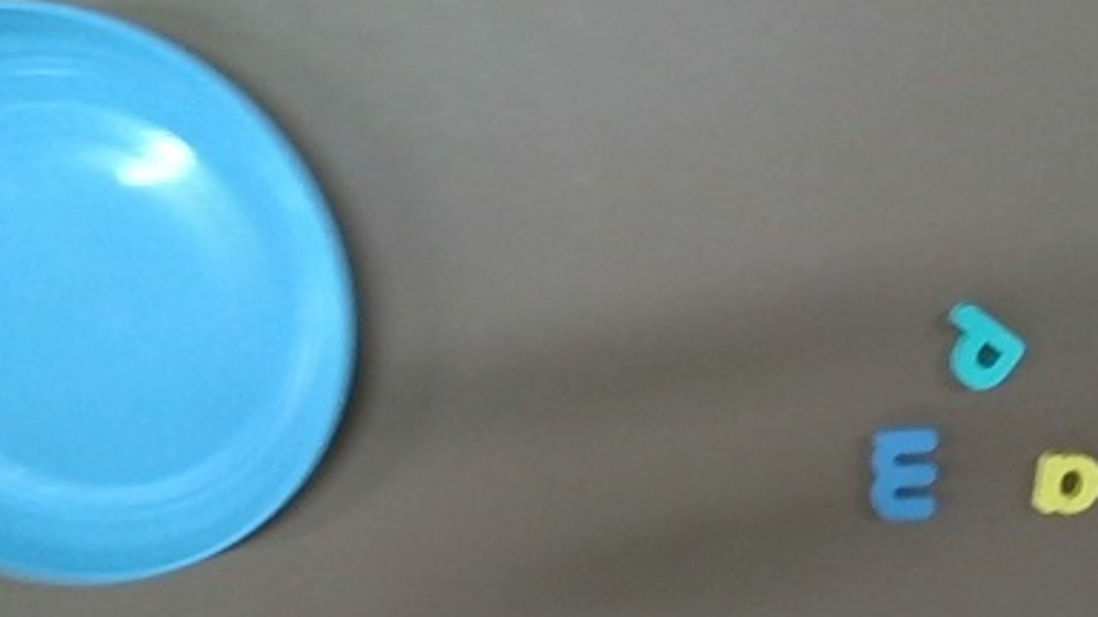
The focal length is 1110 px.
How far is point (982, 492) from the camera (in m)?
0.447
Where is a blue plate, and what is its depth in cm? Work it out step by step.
Pixel: (64, 284)
Endpoints: (64, 7), (64, 581)
Span in pixels = 581 - 7 = 574 px
Real span ≈ 19.7 cm
Distance from the camera = focal length * real span / span in pixels = 1110 * 19.7 / 574 = 38.1 cm
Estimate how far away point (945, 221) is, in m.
0.416
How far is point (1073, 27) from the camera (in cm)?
40.1
